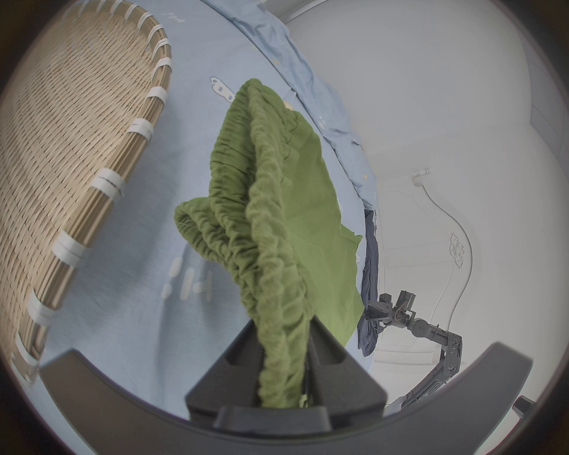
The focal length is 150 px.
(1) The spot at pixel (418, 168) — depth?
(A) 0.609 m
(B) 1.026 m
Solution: B
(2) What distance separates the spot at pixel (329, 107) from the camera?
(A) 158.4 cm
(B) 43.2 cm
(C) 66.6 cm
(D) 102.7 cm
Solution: B
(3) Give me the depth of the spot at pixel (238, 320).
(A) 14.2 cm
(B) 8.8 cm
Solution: A
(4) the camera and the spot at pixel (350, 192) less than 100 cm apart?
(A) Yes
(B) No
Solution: A
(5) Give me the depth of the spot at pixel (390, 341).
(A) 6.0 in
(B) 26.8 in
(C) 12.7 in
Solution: B
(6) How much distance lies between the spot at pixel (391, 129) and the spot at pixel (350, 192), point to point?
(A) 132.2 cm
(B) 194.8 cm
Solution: A
